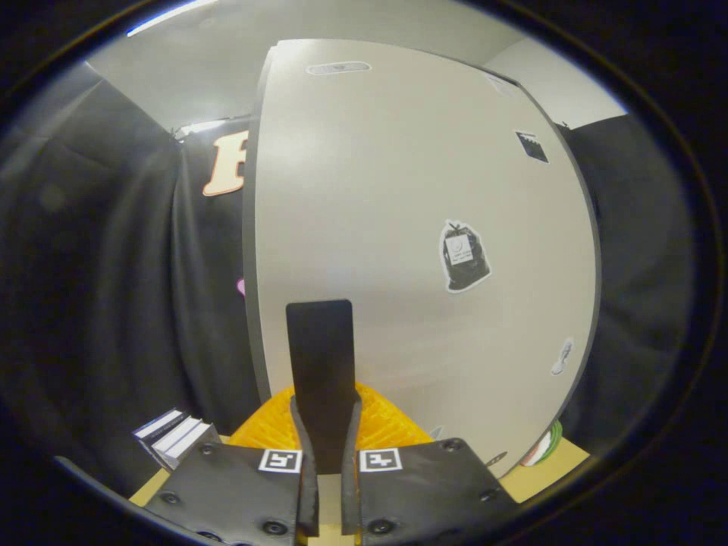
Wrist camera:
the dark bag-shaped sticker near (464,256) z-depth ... 16.8 cm
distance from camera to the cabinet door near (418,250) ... 16.1 cm
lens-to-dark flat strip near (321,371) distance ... 12.0 cm
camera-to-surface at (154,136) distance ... 50.6 cm
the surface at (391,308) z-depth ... 15.6 cm
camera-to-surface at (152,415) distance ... 42.7 cm
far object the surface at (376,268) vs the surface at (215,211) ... the surface at (215,211)
